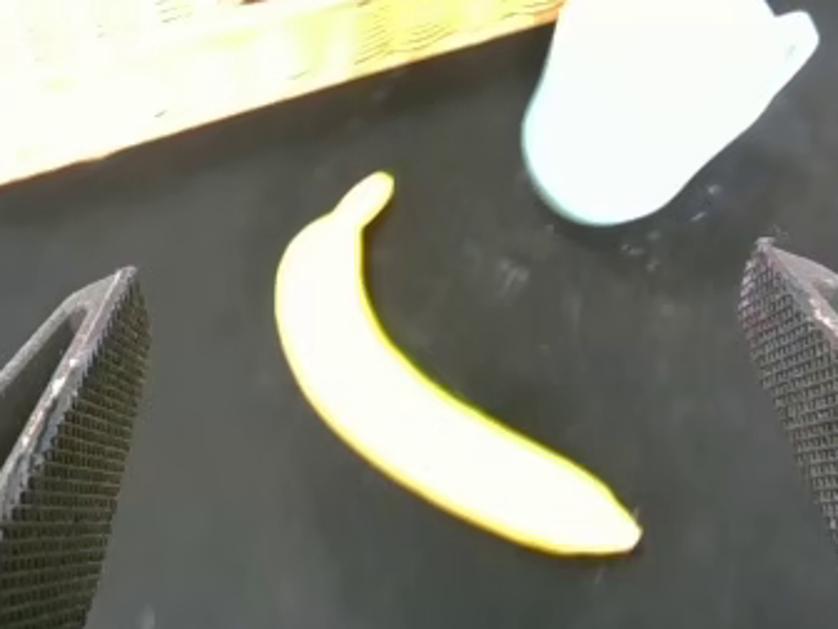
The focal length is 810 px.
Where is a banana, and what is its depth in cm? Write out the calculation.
Position in the image: (432, 405)
Edge pixels: (306, 228), (535, 549)
Apparent span = √((535 - 306)² + (549 - 228)²) = 394 px
Real span ≈ 16.0 cm
Depth = focal length × real span / apparent span = 810 × 16.0 / 394 = 32.9 cm
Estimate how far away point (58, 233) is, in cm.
35.5
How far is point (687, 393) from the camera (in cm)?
34.6
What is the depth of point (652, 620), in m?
0.318
